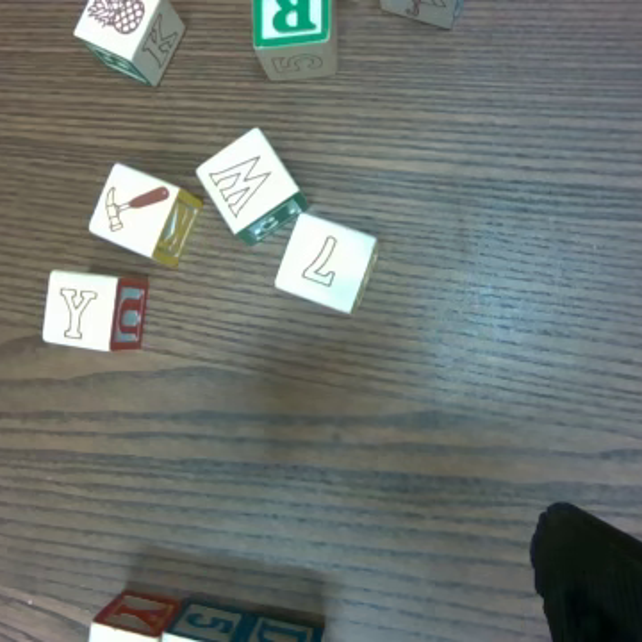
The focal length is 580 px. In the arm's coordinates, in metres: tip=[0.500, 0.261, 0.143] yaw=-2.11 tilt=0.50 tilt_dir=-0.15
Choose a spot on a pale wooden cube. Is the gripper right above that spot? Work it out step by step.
Pale wooden cube: pixel (131, 29)
Spot straight below the gripper: (332, 414)
Gap right in the picture ≈ -0.079 m
Gap up in the picture ≈ 0.155 m
Picture right, in the arm's axes = (cos(yaw), sin(yaw)) = (cos(-2.11), sin(-2.11)) = (-0.513, -0.858)
Picture up, in the arm's axes = (-sin(yaw), cos(yaw)) = (0.858, -0.513)
Move = gap right · picture right + gap up · picture up = -0.079 · (-0.513, -0.858) + 0.155 · (0.858, -0.513) = (0.174, -0.012) m
Target = tip + move = (0.500, 0.261) + (0.174, -0.012) = (0.674, 0.249) m
Length of the move = √(0.174² + (-0.012)²) = 0.174 m
Lined up (within 0.02 m)? 0.174 ≥ 0.02, so no
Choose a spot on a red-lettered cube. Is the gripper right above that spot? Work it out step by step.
Red-lettered cube: pixel (139, 616)
Spot straight below the gripper: (332, 414)
Gap right in the picture ≈ -0.076 m
Gap up in the picture ≈ -0.083 m
Picture right, in the arm's axes = (cos(yaw), sin(yaw)) = (cos(-2.11), sin(-2.11)) = (-0.513, -0.858)
Picture up, in the arm's axes = (-sin(yaw), cos(yaw)) = (0.858, -0.513)
Move = gap right · picture right + gap up · picture up = -0.076 · (-0.513, -0.858) + (-0.083) · (0.858, -0.513) = (-0.032, 0.108) m
Target = tip + move = (0.500, 0.261) + (-0.032, 0.108) = (0.468, 0.369) m
Length of the move = √((-0.032)² + 0.108²) = 0.113 m
Lined up (within 0.02 m)? 0.113 ≥ 0.02, so no
